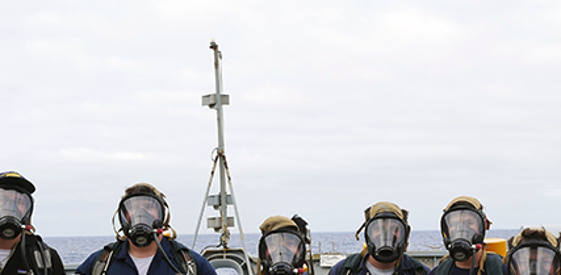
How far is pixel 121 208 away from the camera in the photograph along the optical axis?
4.78 metres

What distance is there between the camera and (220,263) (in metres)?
9.21

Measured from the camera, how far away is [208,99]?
943 centimetres

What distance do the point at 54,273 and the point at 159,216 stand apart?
744mm

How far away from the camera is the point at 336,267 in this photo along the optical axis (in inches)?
200

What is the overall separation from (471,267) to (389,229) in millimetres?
605

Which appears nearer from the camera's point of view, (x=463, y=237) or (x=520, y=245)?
(x=520, y=245)

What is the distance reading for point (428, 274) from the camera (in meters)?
4.98

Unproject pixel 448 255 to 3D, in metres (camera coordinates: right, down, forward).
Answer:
(1.19, 0.83, 4.96)

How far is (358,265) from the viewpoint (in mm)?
4989

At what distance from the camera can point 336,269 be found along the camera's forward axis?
5088mm

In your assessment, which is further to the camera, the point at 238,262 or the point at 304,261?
the point at 238,262

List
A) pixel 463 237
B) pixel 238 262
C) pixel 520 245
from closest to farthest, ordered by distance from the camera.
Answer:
1. pixel 520 245
2. pixel 463 237
3. pixel 238 262

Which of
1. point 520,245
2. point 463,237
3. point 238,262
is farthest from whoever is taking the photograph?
point 238,262

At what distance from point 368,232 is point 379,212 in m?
0.17

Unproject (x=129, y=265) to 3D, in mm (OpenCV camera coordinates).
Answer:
(-993, 840, 4759)

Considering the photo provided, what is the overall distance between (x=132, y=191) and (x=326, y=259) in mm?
7412

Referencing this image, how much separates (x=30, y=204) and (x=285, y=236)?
170cm

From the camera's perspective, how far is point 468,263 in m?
4.83

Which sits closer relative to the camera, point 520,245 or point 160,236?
point 520,245

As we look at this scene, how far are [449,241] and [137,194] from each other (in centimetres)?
212

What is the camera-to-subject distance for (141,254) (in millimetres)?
4820

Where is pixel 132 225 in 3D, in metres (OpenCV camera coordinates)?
(-0.97, 0.58, 4.72)
